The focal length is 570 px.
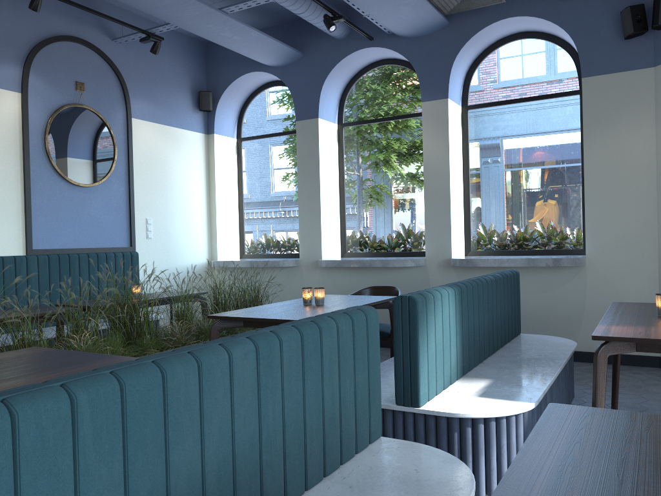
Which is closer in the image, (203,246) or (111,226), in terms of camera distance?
(111,226)

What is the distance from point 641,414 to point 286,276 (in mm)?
5823

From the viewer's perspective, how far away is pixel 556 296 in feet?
18.2

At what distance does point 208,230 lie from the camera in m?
7.63

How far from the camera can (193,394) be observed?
4.25 feet

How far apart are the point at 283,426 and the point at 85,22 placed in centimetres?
582

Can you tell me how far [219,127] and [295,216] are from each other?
62.3 inches

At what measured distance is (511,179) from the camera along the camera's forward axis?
6206 millimetres

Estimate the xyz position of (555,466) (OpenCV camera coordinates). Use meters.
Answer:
(0.43, 0.42, 1.10)

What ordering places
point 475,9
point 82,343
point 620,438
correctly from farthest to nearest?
point 475,9 > point 82,343 > point 620,438

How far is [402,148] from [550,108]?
169 cm

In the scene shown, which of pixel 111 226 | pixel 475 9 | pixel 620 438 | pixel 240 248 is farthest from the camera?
pixel 240 248

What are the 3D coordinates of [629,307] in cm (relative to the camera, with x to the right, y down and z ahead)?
(182, 36, 349)

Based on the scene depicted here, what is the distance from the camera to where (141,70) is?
6678 millimetres

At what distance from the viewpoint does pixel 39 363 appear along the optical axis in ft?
7.29

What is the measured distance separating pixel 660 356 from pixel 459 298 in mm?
3116

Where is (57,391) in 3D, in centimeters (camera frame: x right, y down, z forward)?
(-49, 26, 102)

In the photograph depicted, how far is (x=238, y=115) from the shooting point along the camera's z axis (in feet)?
26.2

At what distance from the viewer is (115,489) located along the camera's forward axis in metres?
1.11

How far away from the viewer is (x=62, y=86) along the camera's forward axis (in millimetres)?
5781

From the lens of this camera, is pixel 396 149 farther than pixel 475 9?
Yes

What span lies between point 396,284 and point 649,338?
3.97 metres

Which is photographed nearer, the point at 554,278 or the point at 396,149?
the point at 554,278
